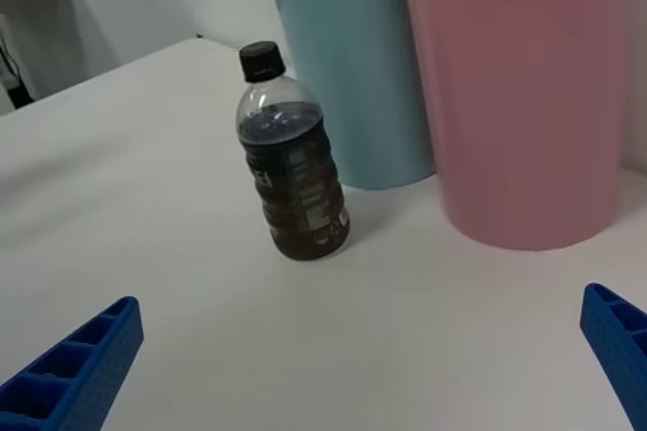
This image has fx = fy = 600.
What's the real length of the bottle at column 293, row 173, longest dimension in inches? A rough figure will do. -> 7 in
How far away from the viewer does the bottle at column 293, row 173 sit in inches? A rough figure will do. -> 18 in
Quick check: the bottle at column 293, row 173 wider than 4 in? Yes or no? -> No
